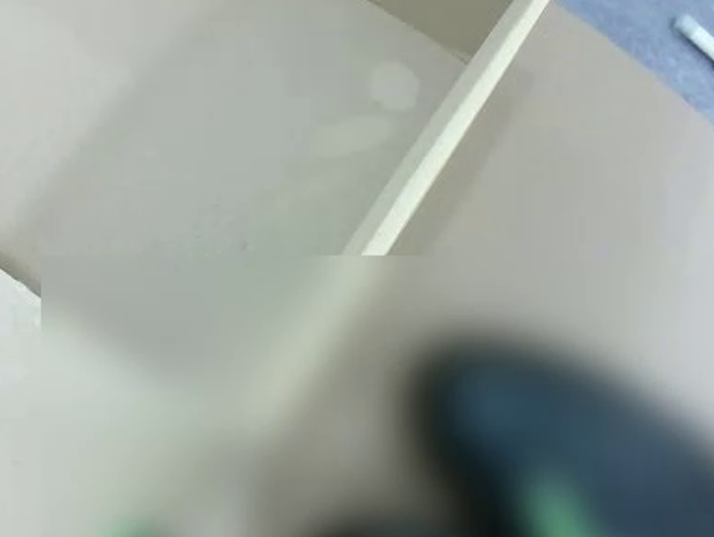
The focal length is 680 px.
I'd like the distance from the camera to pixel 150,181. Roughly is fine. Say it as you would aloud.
twenty-seven centimetres
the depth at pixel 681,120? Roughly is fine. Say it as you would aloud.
twenty-nine centimetres
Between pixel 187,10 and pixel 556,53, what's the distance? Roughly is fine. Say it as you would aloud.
seventeen centimetres
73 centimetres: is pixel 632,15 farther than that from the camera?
yep
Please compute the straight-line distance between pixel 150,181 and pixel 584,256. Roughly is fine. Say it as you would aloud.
eighteen centimetres
